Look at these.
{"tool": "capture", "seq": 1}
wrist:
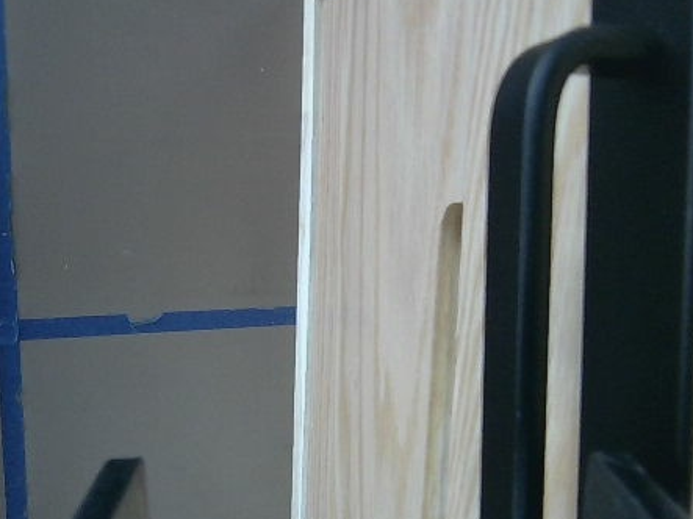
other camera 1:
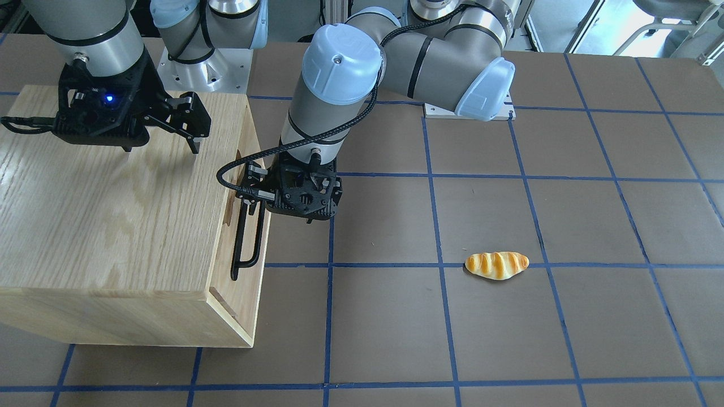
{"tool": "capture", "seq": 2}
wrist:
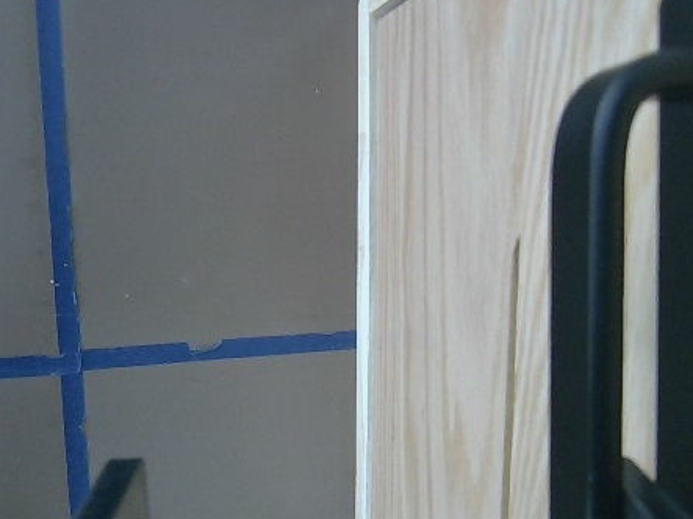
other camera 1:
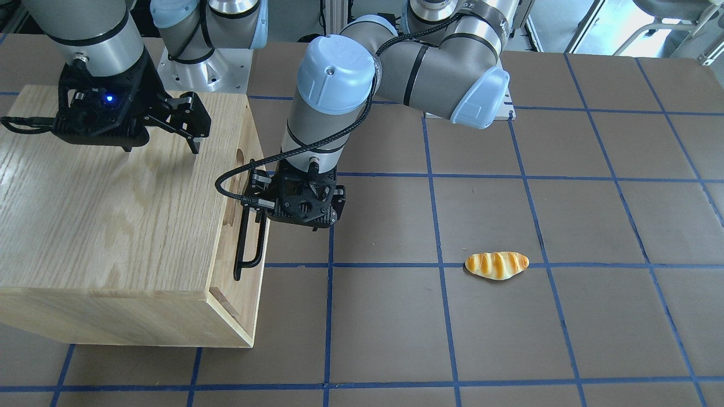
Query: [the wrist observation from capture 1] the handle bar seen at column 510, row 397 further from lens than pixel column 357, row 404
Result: No
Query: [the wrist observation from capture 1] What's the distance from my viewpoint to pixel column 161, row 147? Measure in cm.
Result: 33.7 centimeters
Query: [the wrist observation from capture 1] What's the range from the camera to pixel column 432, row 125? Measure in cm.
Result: 24.4 centimeters
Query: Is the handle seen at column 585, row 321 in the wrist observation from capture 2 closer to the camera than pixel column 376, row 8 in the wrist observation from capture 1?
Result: Yes
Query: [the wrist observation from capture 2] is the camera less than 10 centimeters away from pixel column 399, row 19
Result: No
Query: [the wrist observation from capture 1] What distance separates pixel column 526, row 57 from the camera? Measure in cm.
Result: 14.3 centimeters
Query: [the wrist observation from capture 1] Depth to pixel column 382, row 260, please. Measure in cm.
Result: 28.0 centimeters
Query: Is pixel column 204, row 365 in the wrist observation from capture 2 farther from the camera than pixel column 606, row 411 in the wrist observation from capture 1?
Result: Yes
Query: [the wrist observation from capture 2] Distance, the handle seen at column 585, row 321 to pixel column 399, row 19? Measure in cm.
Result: 21.3 centimeters
